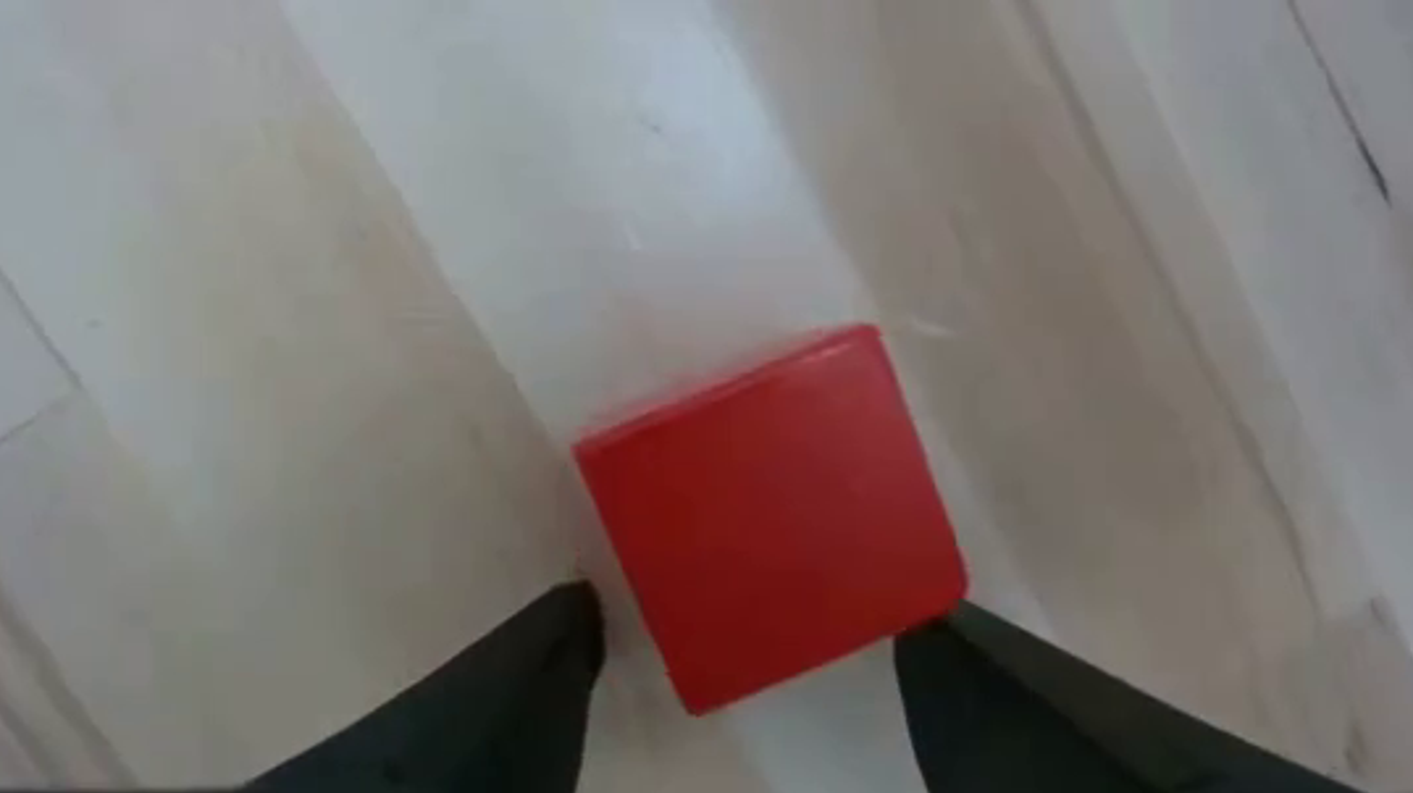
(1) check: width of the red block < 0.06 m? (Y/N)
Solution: Y.
